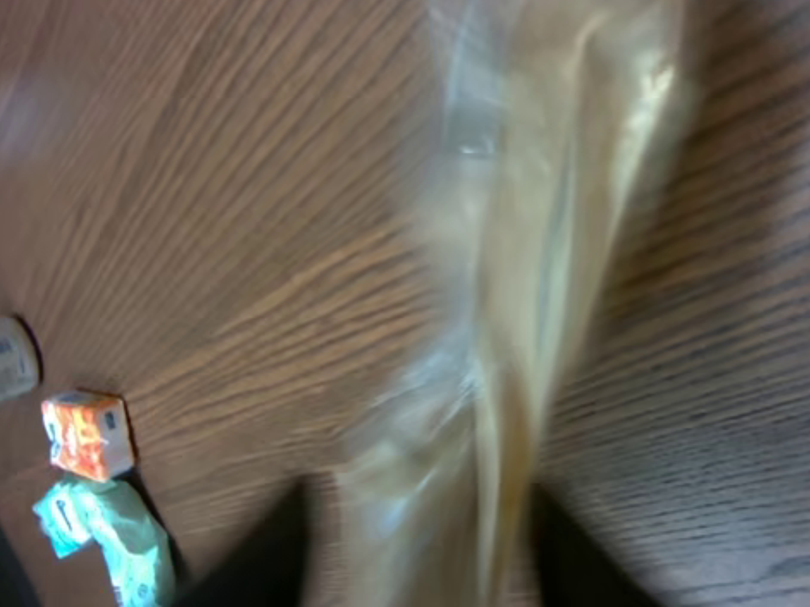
Q: What's the move from fingertips to the pale green packet, per gripper axis?
A: Left by 247 millimeters / down by 240 millimeters / forward by 228 millimeters.
Q: Does the orange box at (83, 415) appear on the right-hand side relative to the gripper? Reply YES or NO.
A: NO.
Q: Along the approach direction, how far must the gripper still advance to reach the orange box?
A: 233 millimeters.
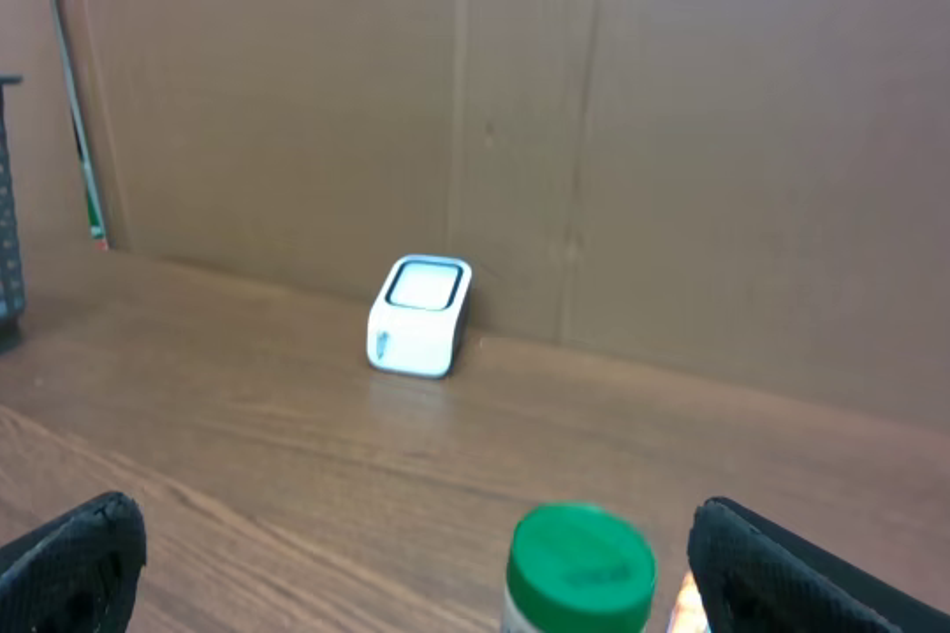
Q: What's the move from fingertips to the green lid, per gripper axis?
A: Right by 71 millimeters / down by 138 millimeters / forward by 116 millimeters.
